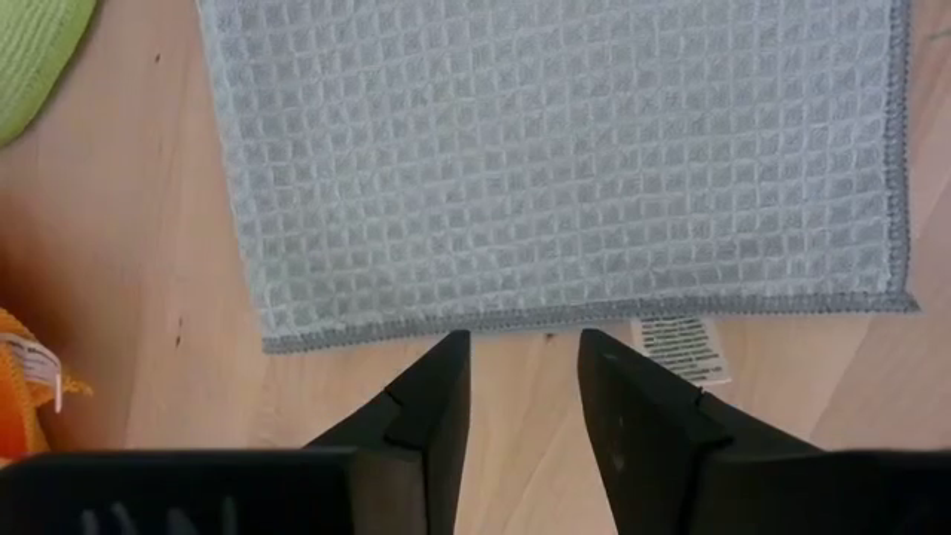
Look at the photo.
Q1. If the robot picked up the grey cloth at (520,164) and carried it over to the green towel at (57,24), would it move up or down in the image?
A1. up

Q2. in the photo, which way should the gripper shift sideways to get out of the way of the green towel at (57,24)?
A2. right

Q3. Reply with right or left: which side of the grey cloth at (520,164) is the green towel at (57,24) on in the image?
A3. left

